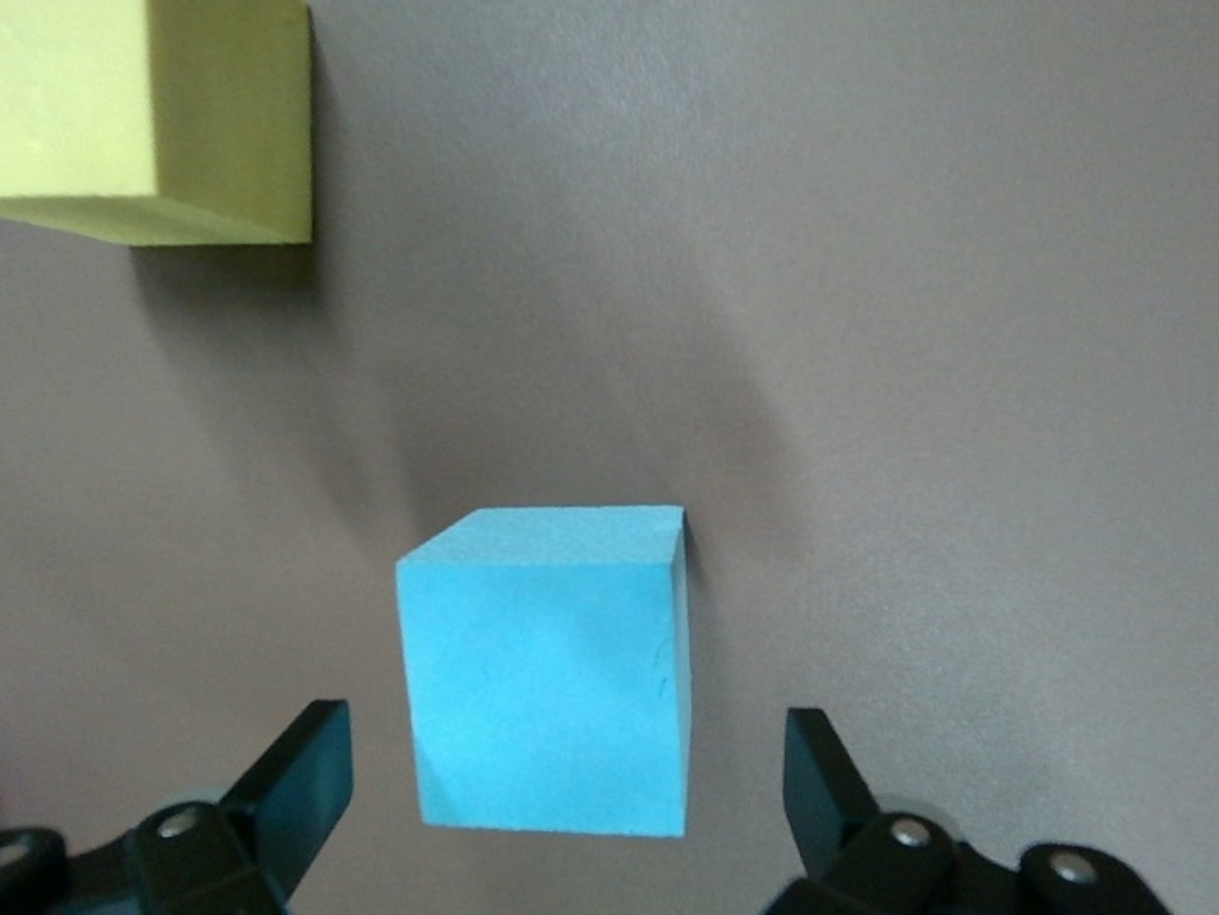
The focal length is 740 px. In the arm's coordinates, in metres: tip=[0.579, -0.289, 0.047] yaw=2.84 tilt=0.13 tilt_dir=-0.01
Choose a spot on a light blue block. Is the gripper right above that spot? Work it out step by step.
Light blue block: pixel (543, 614)
Going straight down, the gripper lands at: (569, 745)
Gap right in the image ≈ -0.004 m
Gap up in the image ≈ 0.032 m
Image right, in the arm's axes = (cos(yaw), sin(yaw)) = (cos(2.84), sin(2.84)) = (-0.955, 0.297)
Image up, in the arm's axes = (-sin(yaw), cos(yaw)) = (-0.297, -0.955)
Move = gap right × image right + gap up × image up = -0.004 × (-0.955, 0.297) + 0.032 × (-0.297, -0.955) = (-0.006, -0.032) m
Goal = tip + move = (0.579, -0.289) + (-0.006, -0.032) = (0.573, -0.321) m
Distance to move = √((-0.006)² + (-0.032)²) = 0.033 m
Lined up (within 0.02 m)? 0.033 ≥ 0.02, so no
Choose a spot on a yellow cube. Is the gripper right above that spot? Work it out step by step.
Yellow cube: pixel (155, 115)
Going straight down, the gripper lands at: (569, 745)
Gap right in the image ≈ -0.081 m
Gap up in the image ≈ 0.137 m
Image right, in the arm's axes = (cos(yaw), sin(yaw)) = (cos(2.84), sin(2.84)) = (-0.955, 0.297)
Image up, in the arm's axes = (-sin(yaw), cos(yaw)) = (-0.297, -0.955)
Move = gap right × image right + gap up × image up = -0.081 × (-0.955, 0.297) + 0.137 × (-0.297, -0.955) = (0.037, -0.155) m
Goal = tip + move = (0.579, -0.289) + (0.037, -0.155) = (0.616, -0.444) m
Distance to move = √(0.037² + (-0.155)²) = 0.159 m
Lined up (within 0.02 m)? 0.159 ≥ 0.02, so no
